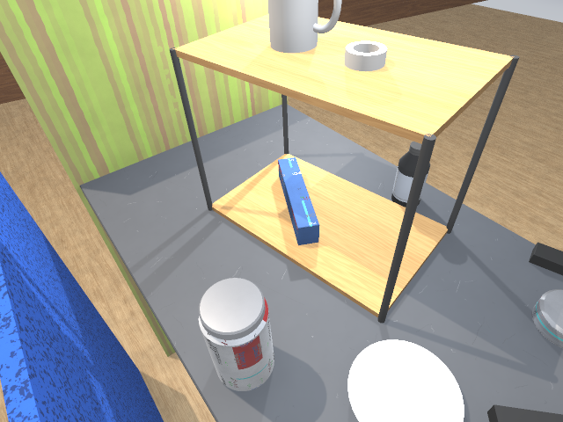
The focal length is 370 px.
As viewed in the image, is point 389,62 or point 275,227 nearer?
point 389,62

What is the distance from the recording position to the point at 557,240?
1.734 meters

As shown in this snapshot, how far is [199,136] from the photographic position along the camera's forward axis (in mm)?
965

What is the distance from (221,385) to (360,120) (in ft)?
1.262

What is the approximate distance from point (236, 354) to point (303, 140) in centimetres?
63.0

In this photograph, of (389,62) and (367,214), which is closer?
(389,62)

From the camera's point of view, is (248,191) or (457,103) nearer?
(457,103)

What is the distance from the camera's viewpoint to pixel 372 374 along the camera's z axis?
0.494 metres

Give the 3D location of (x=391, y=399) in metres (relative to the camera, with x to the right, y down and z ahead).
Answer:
(0.140, 0.241, 0.472)

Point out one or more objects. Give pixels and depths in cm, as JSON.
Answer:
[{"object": "jar", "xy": [237, 332], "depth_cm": 39.2}, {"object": "plate", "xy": [403, 385], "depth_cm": 48.4}, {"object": "box", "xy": [298, 202], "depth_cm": 67.9}]

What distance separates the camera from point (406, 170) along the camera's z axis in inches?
26.83

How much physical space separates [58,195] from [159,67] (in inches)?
66.85

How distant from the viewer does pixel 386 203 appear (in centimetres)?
73.4

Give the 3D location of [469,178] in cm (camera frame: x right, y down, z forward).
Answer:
(30.2, -5.3, 59.4)

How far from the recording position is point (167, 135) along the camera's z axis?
907mm

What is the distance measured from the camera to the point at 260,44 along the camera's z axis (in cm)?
54.0

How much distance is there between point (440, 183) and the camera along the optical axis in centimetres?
207.5

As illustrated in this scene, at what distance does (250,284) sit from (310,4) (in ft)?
1.190
